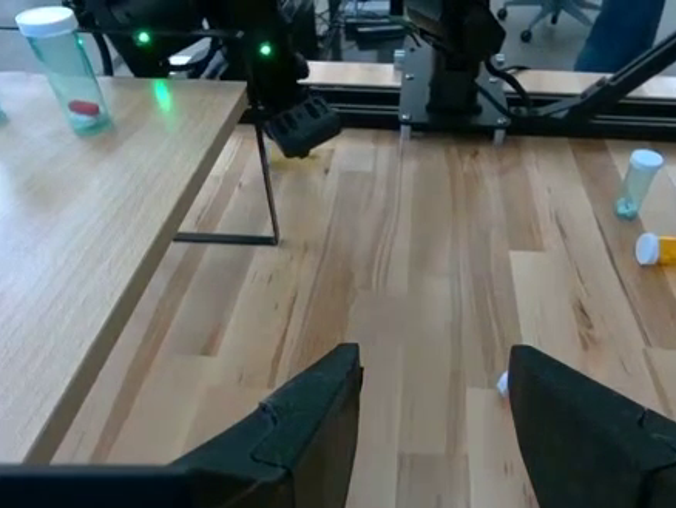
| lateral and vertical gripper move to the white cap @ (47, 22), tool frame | 18.7 cm left, 9.3 cm up |
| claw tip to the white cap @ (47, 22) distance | 27.7 cm |
